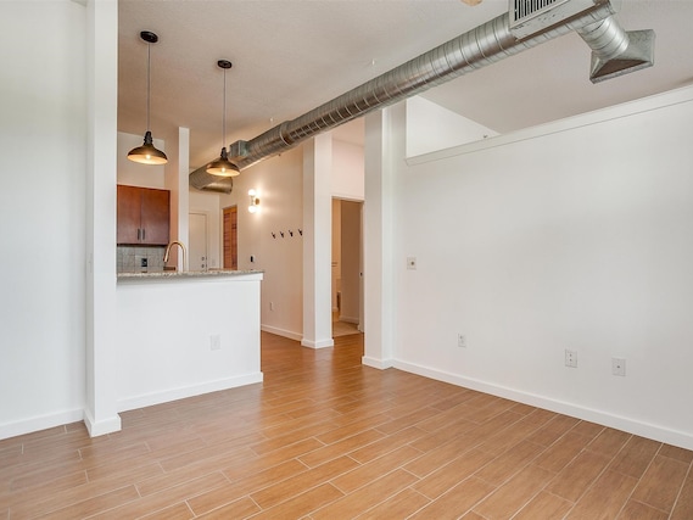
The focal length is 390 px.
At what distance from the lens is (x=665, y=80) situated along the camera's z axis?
3.81 metres

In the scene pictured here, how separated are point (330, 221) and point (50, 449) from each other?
3.72 metres

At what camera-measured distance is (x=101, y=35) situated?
2.59 metres

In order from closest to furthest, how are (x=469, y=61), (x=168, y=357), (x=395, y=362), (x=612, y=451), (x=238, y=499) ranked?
(x=238, y=499)
(x=612, y=451)
(x=469, y=61)
(x=168, y=357)
(x=395, y=362)

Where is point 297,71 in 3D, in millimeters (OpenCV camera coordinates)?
(-461, -1796, 3723)

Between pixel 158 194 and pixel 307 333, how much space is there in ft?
9.44

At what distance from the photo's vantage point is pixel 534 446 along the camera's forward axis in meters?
2.42

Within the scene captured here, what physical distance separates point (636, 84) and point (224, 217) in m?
6.86

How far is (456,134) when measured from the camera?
186 inches

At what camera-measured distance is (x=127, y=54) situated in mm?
3466

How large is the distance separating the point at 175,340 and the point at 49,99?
1966 mm

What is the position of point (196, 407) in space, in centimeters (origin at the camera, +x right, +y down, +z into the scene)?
(-118, 116, 311)

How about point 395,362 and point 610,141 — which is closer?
point 610,141

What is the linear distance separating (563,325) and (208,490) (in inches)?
103

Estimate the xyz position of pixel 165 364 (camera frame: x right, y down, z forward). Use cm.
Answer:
(-148, 86, 323)

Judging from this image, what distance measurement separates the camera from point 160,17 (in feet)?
9.67

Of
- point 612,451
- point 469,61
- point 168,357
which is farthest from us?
point 168,357

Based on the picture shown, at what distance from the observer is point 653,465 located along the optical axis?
2153 millimetres

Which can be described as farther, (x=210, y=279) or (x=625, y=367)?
(x=210, y=279)

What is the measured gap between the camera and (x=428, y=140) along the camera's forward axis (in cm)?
431

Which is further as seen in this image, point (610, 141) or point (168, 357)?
point (168, 357)

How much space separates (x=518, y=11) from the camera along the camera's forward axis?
2.07 meters

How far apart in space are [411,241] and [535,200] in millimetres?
1327
